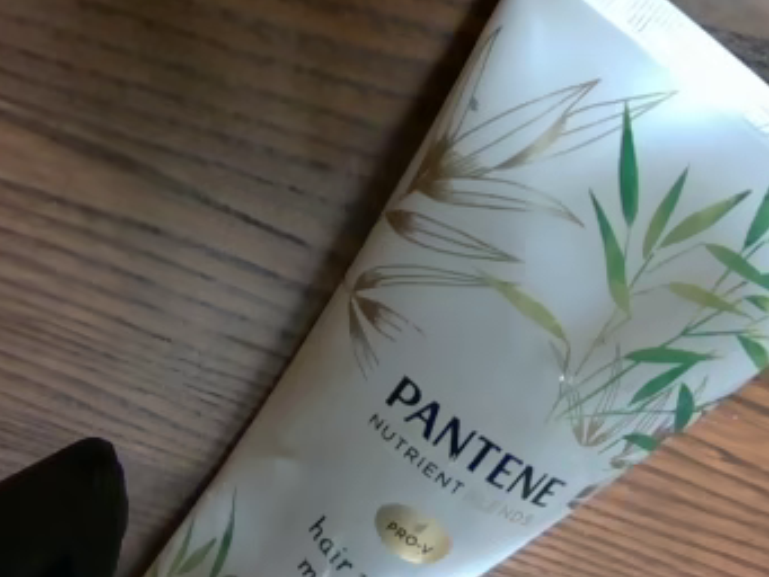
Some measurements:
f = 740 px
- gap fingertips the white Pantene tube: 1.6 in
